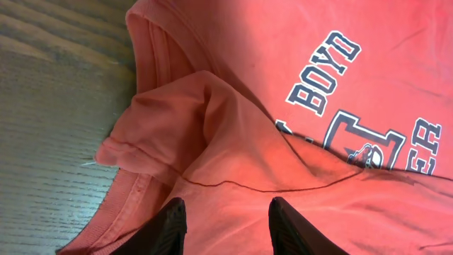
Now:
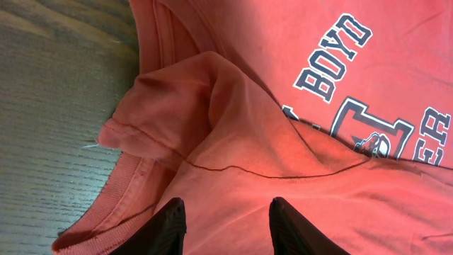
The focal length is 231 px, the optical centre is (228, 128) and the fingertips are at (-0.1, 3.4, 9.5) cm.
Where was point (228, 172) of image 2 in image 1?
[223, 187]
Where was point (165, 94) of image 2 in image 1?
[161, 112]
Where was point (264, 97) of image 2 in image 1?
[256, 113]
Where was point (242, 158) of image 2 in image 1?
[236, 173]
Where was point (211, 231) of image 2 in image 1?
[207, 245]
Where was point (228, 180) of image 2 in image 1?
[223, 195]
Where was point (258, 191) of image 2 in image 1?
[253, 205]
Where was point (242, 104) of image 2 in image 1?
[235, 121]
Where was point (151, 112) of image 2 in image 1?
[148, 130]
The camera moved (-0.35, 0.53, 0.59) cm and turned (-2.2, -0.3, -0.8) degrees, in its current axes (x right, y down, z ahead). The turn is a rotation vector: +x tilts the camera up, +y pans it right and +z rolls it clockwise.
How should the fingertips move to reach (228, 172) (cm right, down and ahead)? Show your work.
Same point in image 1: (223, 187)
Lens distortion: small
Without the rotation = (223, 187) rotated by (2.2, 0.3, 0.8) degrees = (223, 178)
Shift in y = 178 - 172 = 6 px, too small to triangulate
Depth by eye ~ 16.1 cm
Right of the camera = (x - centre x) * depth / focal length = (228 - 228) * 16.1 / 231 = 0.0 cm
Down from the camera = (y - centre y) * depth / focal length = (172 - 128) * 16.1 / 231 = 3.1 cm
Offset = (right, down, depth) - fingertips = (0.0, 3.1, 16.1) - (-0.1, 3.4, 9.5) = (0.1, -0.3, 6.6) cm
Between the fingers? no
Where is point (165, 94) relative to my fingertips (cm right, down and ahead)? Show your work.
Same point in image 1: (161, 112)
Lens distortion: small
Without the rotation = (161, 112) rotated by (2.2, 0.3, 0.8) degrees = (162, 102)
Shift in y = 102 - 94 = 8 px, too small to triangulate
Depth by eye ~ 15.9 cm
Right of the camera = (x - centre x) * depth / focal length = (165 - 228) * 15.9 / 231 = -4.3 cm
Down from the camera = (y - centre y) * depth / focal length = (94 - 128) * 15.9 / 231 = -2.3 cm
Offset = (right, down, depth) - fingertips = (-4.3, -2.3, 15.9) - (-0.1, 3.4, 9.5) = (-4.2, -5.7, 6.4) cm
Between the fingers? no
